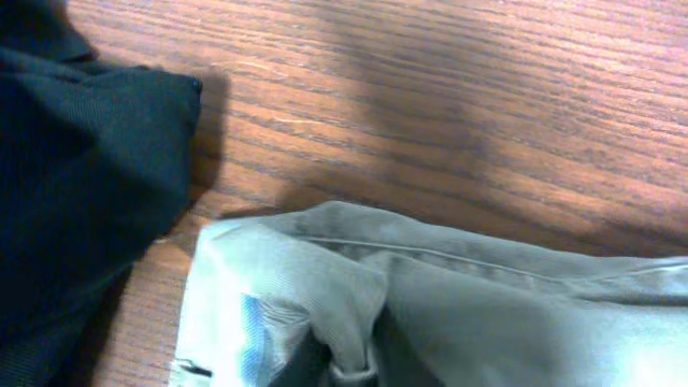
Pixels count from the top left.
Query: Robot, how far forward along the tool axis is the black garment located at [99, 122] from your fingertips, in cm?
Result: Around 3.5 centimetres.
Query: How far to the side of the end effector does the black garment lie, in cm?
Result: Left by 7.6 centimetres.
Query: From the wrist camera's point of view, how high or low is the black garment relative to the gripper's aim, in cm?
Result: Up by 4.5 centimetres.
